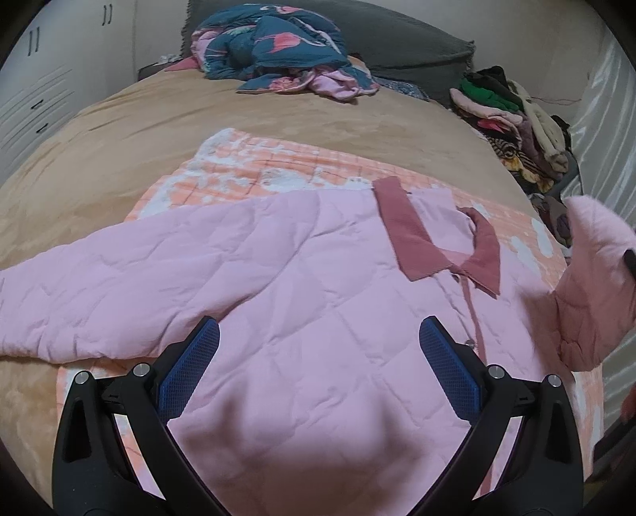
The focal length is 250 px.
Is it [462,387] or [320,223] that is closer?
[462,387]

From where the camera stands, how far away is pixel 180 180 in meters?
0.326

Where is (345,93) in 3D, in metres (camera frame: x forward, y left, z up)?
(0.743, -0.097, 0.574)

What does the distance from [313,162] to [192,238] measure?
10.81 inches

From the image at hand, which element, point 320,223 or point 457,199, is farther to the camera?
point 457,199

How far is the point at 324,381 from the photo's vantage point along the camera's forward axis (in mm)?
173

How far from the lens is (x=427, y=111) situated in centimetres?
103.1

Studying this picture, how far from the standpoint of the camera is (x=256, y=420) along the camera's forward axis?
140 millimetres

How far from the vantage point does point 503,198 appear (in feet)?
1.844

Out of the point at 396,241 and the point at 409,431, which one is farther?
the point at 396,241

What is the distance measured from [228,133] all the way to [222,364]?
43.8cm

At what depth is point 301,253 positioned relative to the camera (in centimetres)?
24.7

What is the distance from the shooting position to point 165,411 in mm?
53

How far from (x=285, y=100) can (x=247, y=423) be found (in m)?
0.819

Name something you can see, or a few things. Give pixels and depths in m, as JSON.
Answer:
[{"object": "jacket", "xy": [318, 317], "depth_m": 0.208}, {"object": "tan bed", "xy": [139, 131], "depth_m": 0.446}, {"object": "peach blanket", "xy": [247, 178], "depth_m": 0.353}]

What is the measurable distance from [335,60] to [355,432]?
1.006 metres

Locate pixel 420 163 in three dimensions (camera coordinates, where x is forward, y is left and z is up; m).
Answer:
(0.546, -0.257, 0.224)

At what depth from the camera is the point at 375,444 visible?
0.468ft
